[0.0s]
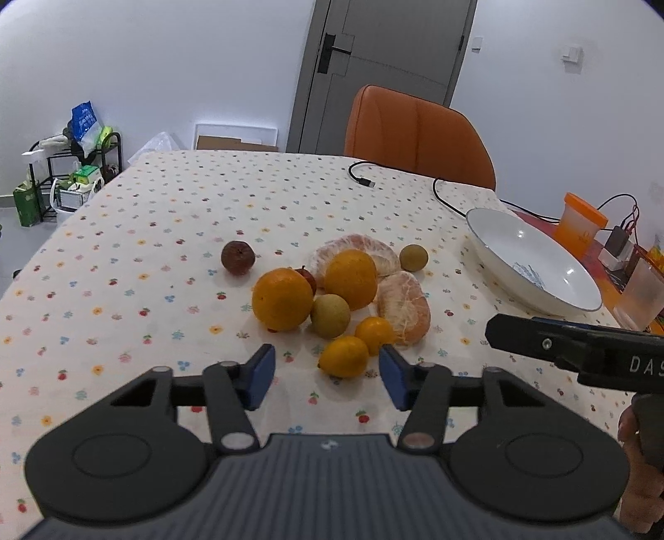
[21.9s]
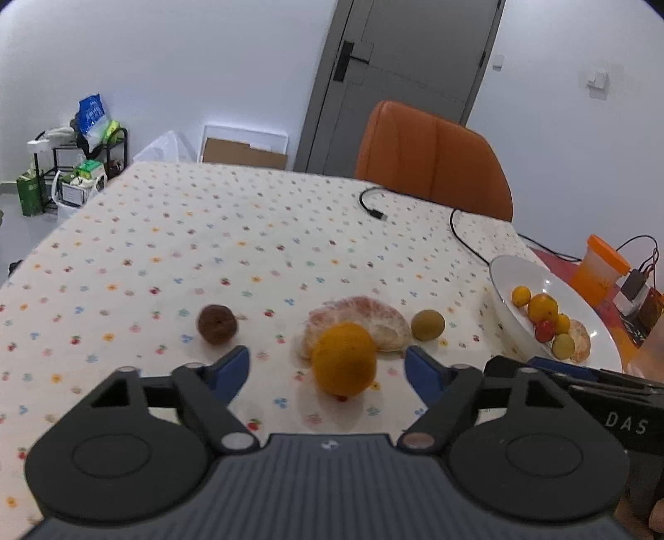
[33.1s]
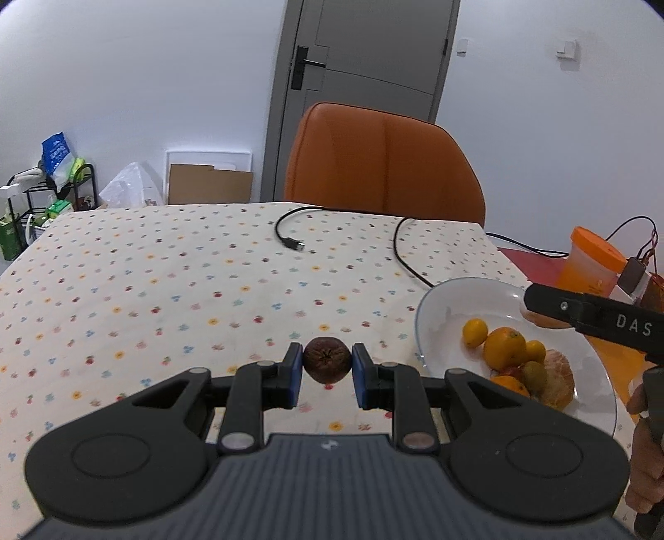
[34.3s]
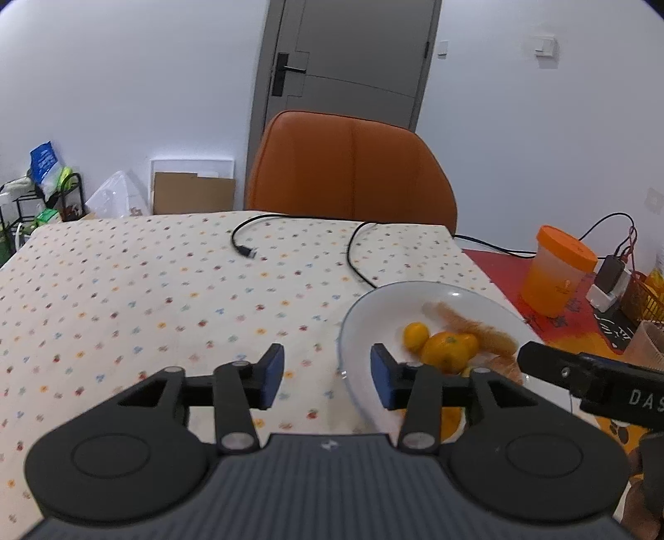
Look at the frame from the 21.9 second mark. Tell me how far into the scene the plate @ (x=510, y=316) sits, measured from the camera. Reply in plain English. Somewhere near 0.23 meters.
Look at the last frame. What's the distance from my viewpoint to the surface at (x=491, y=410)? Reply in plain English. About 0.07 meters.
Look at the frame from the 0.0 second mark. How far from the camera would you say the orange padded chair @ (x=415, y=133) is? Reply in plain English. Maybe 0.66 meters.
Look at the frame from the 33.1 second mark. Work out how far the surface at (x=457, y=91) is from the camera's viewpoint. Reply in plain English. Somewhere near 1.24 meters.
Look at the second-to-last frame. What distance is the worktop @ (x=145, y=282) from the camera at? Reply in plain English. Somewhere near 0.25 meters.
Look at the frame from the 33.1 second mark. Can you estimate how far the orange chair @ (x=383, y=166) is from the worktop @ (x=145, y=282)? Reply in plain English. Estimated: 0.49 meters.
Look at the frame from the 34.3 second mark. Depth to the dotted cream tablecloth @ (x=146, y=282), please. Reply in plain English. It's roughly 0.27 meters from the lens.
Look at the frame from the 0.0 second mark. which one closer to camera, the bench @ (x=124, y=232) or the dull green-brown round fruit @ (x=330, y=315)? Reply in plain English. That would be the dull green-brown round fruit.
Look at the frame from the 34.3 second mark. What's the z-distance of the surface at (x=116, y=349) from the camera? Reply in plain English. Its depth is about 0.20 meters.
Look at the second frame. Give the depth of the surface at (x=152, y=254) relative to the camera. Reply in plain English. 0.23 meters, roughly.
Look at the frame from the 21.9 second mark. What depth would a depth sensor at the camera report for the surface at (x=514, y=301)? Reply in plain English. Estimated at 0.30 meters.
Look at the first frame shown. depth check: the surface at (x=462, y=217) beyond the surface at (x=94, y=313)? yes
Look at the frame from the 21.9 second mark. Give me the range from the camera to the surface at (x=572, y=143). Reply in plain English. Its depth is about 0.80 meters.
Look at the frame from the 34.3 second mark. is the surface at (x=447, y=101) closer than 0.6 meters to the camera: no
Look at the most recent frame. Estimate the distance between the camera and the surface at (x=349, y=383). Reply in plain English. Around 0.18 meters.
